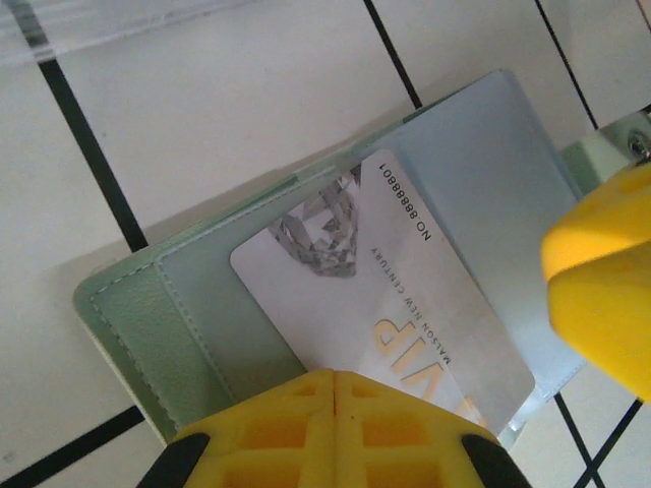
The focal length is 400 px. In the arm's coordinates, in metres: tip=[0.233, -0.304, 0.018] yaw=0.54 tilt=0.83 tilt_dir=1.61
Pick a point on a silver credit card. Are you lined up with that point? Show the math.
Silver credit card: pixel (376, 295)
Spot straight below the gripper: (313, 389)
Error right in the image ~ 0.014 m
Error up in the image ~ 0.023 m
Image right, in the arm's axes = (cos(yaw), sin(yaw)) = (cos(0.54), sin(0.54)) = (0.858, 0.514)
Image up, in the arm's axes = (-sin(yaw), cos(yaw)) = (-0.514, 0.858)
Move = error right * image right + error up * image up = 0.014 * (0.858, 0.514) + 0.023 * (-0.514, 0.858) = (0.000, 0.027) m
Goal = tip + move = (0.233, -0.304) + (0.000, 0.027) = (0.233, -0.277) m
Length of the move = sqrt(0.000**2 + 0.027**2) = 0.027 m
Lined up (within 0.02 m)? 0.027 >= 0.02, so no
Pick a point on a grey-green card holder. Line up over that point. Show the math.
Grey-green card holder: pixel (122, 315)
Spot straight below the gripper: (313, 389)
Error right in the image ~ -0.045 m
Error up in the image ~ 0.016 m
Image right, in the arm's axes = (cos(yaw), sin(yaw)) = (cos(0.54), sin(0.54)) = (0.858, 0.514)
Image up, in the arm's axes = (-sin(yaw), cos(yaw)) = (-0.514, 0.858)
Move = error right * image right + error up * image up = -0.045 * (0.858, 0.514) + 0.016 * (-0.514, 0.858) = (-0.047, -0.009) m
Goal = tip + move = (0.233, -0.304) + (-0.047, -0.009) = (0.186, -0.313) m
Length of the move = sqrt((-0.047)**2 + (-0.009)**2) = 0.048 m
Lined up before the move (within 0.02 m)? 0.048 >= 0.02, so no
